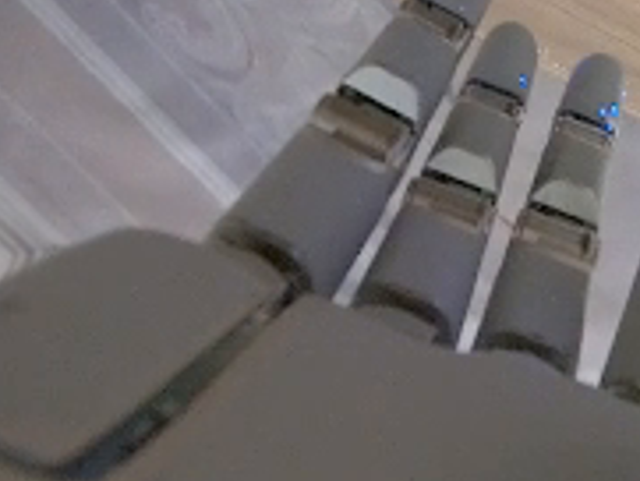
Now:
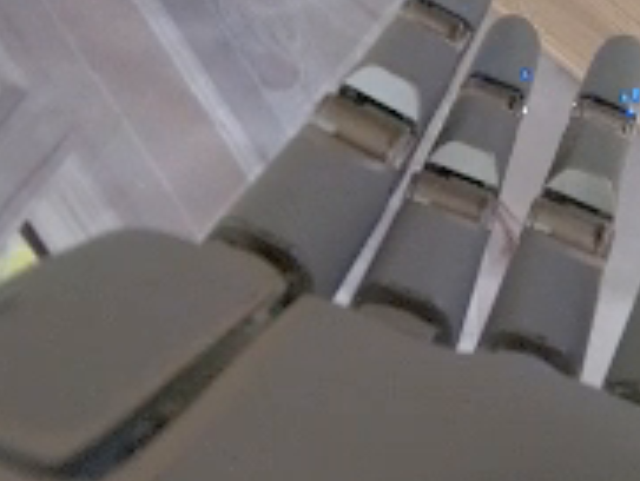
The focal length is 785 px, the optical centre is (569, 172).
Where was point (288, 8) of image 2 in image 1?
[303, 102]
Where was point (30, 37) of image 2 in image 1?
[55, 192]
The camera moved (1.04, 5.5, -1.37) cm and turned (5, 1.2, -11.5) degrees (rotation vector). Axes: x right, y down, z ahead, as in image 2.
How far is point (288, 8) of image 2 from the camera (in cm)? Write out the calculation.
Match in image 1: (303, 102)
Lens distortion: small, but non-square pixels can throw off triangulation
Depth ≈ 42.0 cm
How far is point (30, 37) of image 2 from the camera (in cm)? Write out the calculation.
Match in image 1: (55, 192)
Lens distortion: small, but non-square pixels can throw off triangulation
Depth ≈ 40.5 cm
